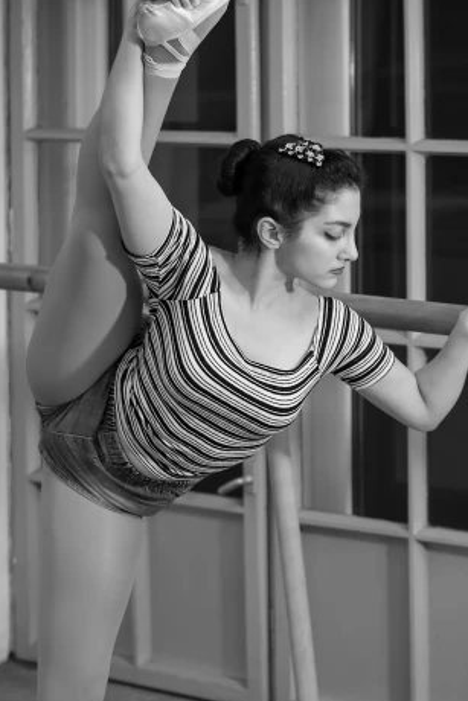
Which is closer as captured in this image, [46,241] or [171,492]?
[171,492]

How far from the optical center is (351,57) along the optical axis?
12.0 ft

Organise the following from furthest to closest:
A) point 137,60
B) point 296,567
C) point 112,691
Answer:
1. point 112,691
2. point 296,567
3. point 137,60

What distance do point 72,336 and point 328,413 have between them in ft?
4.27

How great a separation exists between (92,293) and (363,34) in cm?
135

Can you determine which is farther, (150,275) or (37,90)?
(37,90)

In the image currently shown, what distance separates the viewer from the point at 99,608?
2637mm

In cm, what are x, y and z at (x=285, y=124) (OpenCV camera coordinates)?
(11, -46, 371)

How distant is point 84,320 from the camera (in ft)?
8.28

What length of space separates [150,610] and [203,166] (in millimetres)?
993

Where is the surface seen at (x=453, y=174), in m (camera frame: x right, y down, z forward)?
(0.43, -0.34, 3.52)

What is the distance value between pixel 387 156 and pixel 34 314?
0.97 m

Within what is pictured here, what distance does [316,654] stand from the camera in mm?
3753

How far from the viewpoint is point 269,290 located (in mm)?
2568

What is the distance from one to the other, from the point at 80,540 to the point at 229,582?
52.5 inches

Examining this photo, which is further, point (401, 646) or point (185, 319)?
point (401, 646)

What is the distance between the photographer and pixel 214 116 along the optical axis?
3876 mm

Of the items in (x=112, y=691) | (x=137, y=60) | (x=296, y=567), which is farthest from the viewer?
(x=112, y=691)

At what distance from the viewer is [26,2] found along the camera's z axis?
4.08 meters

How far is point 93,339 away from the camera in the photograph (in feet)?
8.34

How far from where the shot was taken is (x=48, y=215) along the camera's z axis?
13.5 ft

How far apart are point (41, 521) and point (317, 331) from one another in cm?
50

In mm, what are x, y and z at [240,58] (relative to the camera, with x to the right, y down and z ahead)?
(13, -602, 3759)
